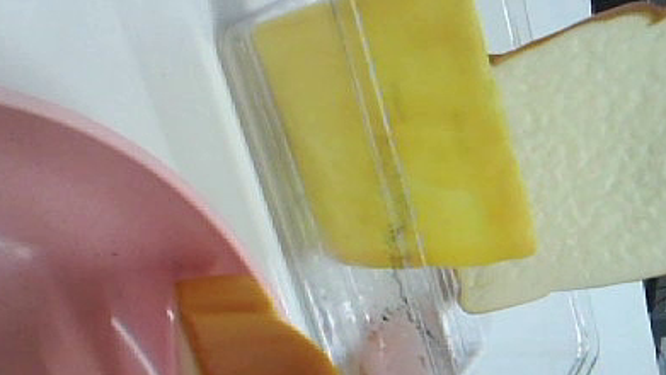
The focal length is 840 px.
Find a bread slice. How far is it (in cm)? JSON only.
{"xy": [658, 128], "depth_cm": 30.6}
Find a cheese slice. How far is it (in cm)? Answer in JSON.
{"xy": [435, 149], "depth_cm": 22.9}
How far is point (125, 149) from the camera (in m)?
0.178
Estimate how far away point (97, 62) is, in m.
0.219
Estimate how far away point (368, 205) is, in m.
0.250
